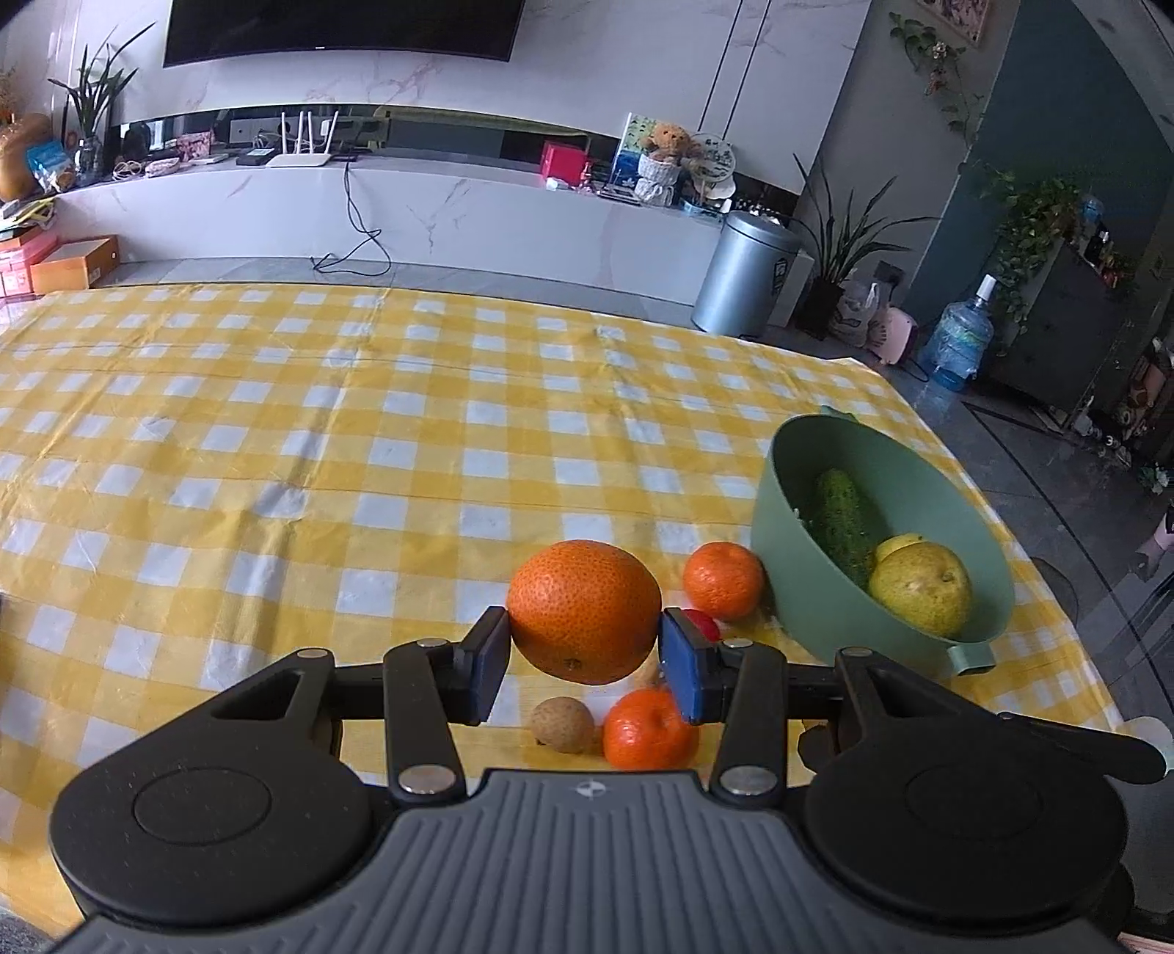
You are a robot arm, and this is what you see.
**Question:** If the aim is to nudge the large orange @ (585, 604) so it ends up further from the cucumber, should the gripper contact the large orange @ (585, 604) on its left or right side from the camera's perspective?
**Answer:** right

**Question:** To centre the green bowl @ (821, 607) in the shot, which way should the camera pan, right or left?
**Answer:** right

